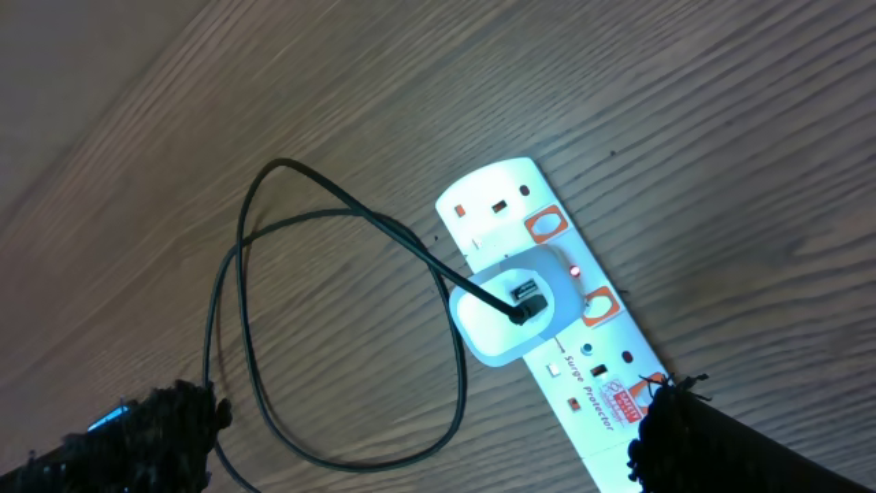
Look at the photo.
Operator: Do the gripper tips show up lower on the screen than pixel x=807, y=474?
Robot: no
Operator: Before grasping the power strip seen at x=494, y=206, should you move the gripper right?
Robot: yes
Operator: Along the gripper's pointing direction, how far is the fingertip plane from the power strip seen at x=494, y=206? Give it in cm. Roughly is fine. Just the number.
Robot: 18
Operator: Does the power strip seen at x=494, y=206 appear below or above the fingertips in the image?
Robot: above
